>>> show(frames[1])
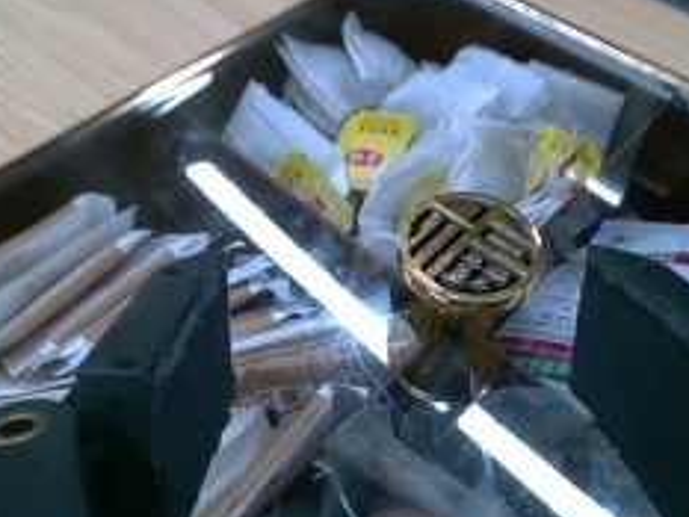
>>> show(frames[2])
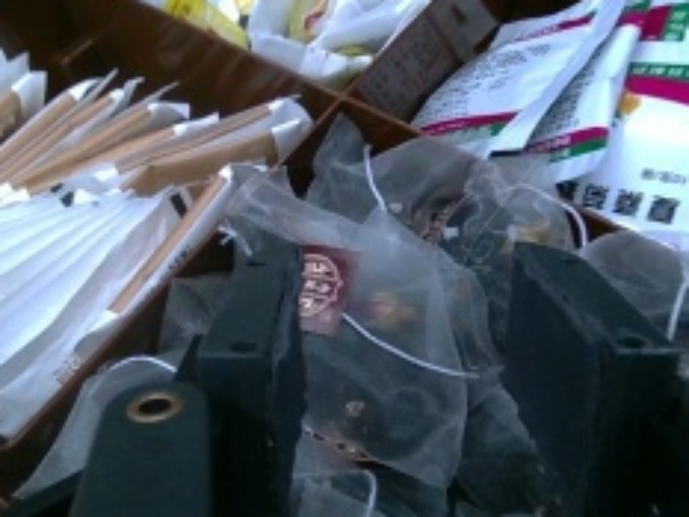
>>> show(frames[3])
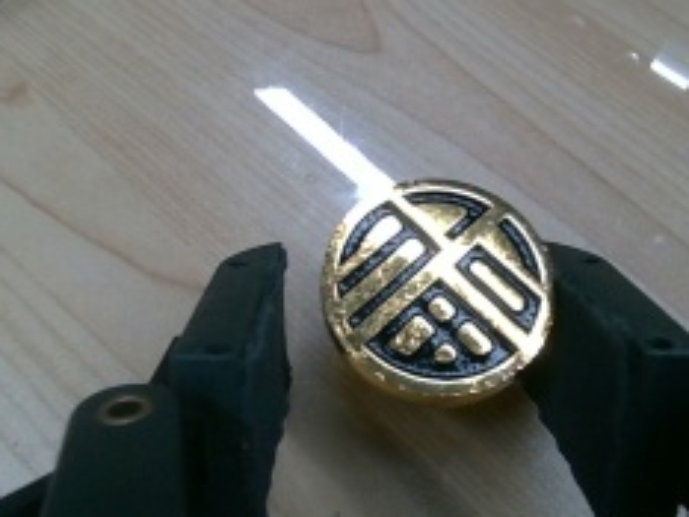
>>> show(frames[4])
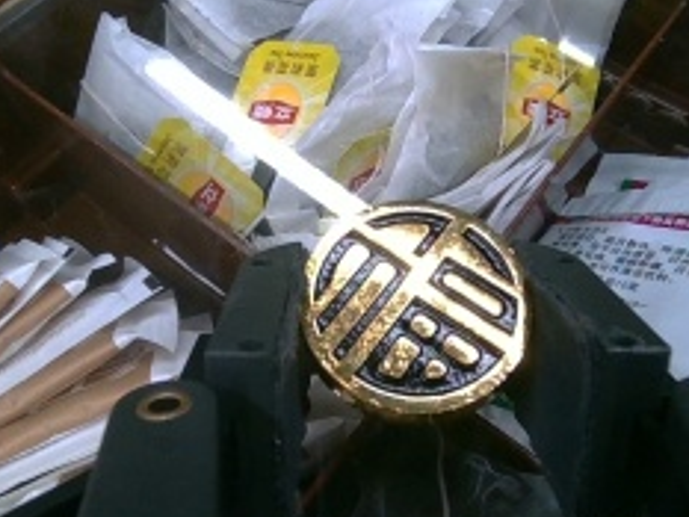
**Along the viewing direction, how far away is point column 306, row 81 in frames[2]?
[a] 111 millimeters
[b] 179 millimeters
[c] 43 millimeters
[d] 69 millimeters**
b

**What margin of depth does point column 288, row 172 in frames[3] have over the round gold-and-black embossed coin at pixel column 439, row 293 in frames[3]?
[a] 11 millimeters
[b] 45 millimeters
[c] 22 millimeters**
b

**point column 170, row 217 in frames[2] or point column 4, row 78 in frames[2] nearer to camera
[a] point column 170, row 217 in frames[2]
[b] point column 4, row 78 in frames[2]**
a

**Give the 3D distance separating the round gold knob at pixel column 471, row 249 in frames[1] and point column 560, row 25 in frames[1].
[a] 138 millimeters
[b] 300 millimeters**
a

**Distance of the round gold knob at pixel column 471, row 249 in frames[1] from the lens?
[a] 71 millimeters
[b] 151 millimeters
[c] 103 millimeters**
b

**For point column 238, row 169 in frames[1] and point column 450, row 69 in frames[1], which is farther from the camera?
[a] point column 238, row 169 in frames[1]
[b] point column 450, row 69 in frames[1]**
b

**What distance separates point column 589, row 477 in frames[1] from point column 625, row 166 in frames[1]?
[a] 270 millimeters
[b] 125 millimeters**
b

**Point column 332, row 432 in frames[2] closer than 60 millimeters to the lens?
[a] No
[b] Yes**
a

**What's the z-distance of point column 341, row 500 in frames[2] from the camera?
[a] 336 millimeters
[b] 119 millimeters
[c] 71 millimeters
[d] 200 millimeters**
b

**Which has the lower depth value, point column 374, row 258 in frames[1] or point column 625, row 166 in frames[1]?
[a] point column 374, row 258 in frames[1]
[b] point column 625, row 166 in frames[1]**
a

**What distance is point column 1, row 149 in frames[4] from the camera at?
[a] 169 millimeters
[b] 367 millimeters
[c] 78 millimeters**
a

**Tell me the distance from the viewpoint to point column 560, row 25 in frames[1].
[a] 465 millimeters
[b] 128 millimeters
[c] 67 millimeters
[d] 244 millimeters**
d

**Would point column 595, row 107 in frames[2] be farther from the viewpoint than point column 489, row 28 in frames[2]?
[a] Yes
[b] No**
b

